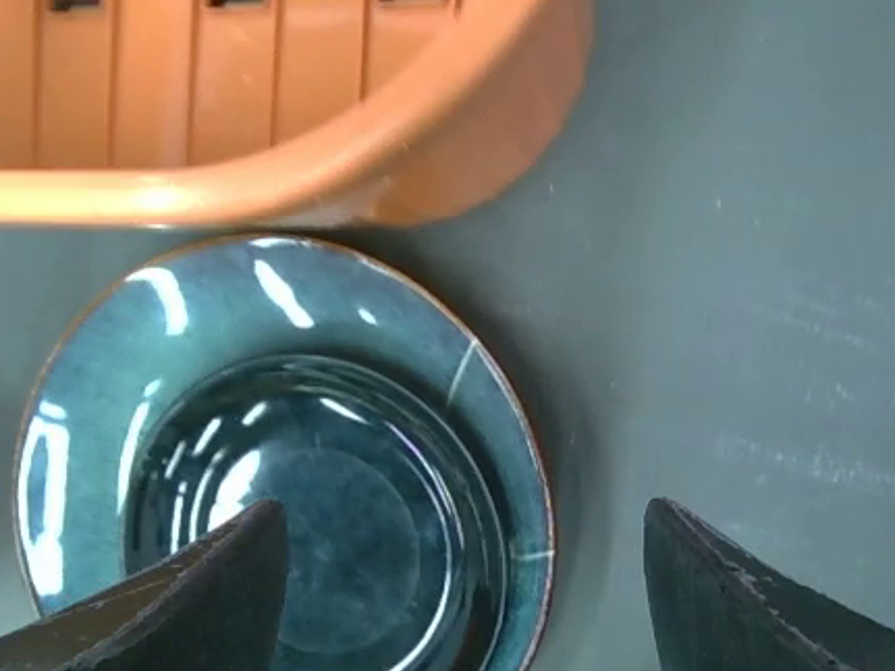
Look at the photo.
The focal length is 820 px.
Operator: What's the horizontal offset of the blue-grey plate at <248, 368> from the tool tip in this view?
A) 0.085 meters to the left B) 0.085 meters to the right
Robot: A
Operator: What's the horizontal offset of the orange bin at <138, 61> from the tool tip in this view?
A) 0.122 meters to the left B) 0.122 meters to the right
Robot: A
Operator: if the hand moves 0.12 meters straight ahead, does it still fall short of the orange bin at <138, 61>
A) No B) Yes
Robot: B
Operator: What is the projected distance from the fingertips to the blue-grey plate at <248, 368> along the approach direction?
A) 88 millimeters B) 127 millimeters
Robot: B
